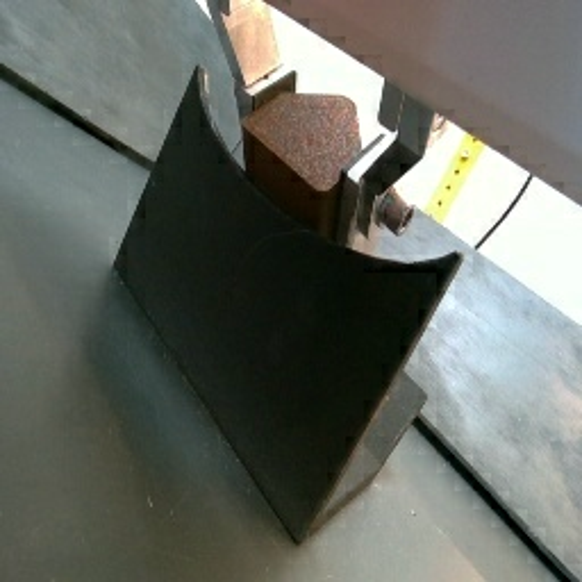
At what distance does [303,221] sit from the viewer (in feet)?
0.393

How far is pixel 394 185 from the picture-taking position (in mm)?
106

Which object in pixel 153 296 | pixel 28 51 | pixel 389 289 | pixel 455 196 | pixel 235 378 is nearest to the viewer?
pixel 389 289

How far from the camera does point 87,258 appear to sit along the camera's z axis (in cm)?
14.8

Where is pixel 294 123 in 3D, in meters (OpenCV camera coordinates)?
(0.004, -0.044, 0.124)

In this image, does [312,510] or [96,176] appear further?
[96,176]

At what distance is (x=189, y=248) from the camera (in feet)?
0.452

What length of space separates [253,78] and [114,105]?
279 millimetres

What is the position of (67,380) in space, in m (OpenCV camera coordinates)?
(-0.056, 0.017, 0.091)

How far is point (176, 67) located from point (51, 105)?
0.165 m

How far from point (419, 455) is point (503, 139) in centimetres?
21.7

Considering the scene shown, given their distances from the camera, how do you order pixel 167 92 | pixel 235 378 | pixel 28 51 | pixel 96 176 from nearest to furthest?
1. pixel 235 378
2. pixel 96 176
3. pixel 28 51
4. pixel 167 92

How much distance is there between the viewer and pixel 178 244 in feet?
0.463

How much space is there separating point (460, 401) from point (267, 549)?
26.5cm

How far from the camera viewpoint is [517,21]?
56 millimetres

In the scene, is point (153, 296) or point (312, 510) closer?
point (312, 510)

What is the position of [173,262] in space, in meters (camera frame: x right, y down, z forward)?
(-0.044, -0.009, 0.142)

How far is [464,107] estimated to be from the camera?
66 millimetres

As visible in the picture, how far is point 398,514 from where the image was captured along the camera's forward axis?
0.512 ft

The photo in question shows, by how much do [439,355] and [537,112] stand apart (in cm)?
29.8

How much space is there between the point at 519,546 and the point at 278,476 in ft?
0.731

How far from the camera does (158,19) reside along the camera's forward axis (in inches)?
15.91

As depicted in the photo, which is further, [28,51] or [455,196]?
[455,196]
